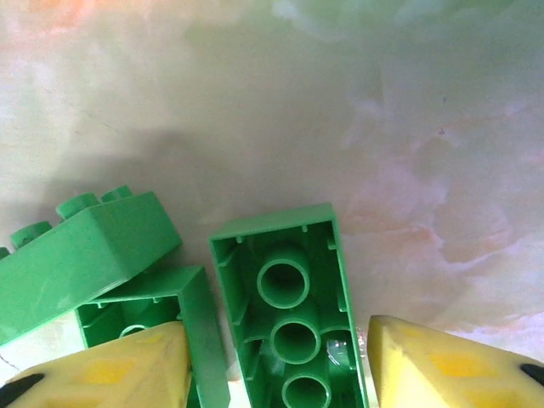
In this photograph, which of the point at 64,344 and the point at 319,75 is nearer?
the point at 319,75

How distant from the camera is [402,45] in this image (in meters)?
0.09

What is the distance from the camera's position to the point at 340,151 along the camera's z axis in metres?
0.10

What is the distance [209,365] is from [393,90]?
0.10 meters

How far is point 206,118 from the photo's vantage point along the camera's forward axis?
0.10 m

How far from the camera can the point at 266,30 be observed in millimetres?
92

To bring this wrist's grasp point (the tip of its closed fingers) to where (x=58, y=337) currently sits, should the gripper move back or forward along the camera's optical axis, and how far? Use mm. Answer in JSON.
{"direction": "forward", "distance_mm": 26}

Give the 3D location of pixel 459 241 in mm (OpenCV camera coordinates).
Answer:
(55, 11, 97)

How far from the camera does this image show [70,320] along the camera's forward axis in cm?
11.7

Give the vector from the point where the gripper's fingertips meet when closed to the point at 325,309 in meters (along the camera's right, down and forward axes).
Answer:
(0.013, -0.007, 0.000)

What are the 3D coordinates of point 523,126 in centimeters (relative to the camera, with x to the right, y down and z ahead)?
(6.8, -2.1, 8.9)

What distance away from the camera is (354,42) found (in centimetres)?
9.0

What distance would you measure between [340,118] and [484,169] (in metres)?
0.04

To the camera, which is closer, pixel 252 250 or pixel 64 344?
pixel 252 250

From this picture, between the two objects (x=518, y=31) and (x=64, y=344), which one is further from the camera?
(x=64, y=344)

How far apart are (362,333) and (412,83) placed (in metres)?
0.08

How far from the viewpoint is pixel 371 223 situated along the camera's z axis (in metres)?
0.10

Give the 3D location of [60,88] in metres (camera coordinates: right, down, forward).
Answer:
(-0.067, -0.036, 0.102)

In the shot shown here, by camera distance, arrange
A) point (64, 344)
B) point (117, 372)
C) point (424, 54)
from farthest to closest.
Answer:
point (64, 344) > point (424, 54) > point (117, 372)

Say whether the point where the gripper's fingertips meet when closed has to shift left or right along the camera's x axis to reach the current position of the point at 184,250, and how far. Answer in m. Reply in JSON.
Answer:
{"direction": "left", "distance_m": 0.031}

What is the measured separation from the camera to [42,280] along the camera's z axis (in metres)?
0.08

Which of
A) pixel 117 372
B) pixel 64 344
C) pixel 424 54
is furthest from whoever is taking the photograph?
pixel 64 344

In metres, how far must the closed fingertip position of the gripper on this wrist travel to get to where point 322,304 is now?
0.01

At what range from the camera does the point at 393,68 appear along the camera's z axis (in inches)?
3.56

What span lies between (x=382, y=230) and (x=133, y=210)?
0.07 metres

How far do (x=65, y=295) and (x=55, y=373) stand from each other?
20 millimetres

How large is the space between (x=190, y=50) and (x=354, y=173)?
0.06 meters
